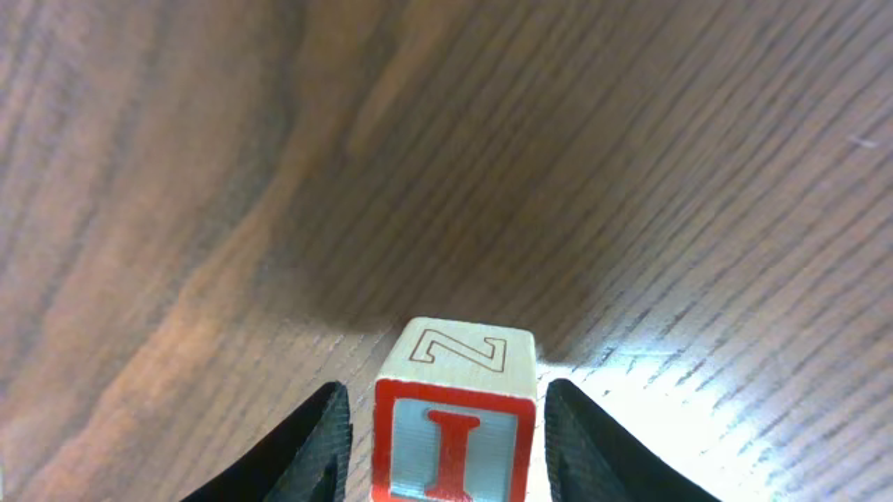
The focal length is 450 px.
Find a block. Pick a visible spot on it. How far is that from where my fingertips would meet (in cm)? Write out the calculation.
Where the fingertips would meet: pixel (441, 415), depth ≈ 9.5 cm
Block: pixel (454, 419), depth ≈ 8.0 cm
Forward = object depth - fingertip depth = 8.0 - 9.5 = -1.5 cm
Right of the fingertips ≈ 0.2 cm
Down from the fingertips ≈ -0.5 cm
Straight-line distance = sqrt(forward^2 + right^2 + down^2) = sqrt((-1.5)^2 + 0.2^2 + (-0.5)^2) = 1.6 cm
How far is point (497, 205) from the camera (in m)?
0.101
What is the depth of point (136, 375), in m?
0.128
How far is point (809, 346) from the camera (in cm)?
9.7
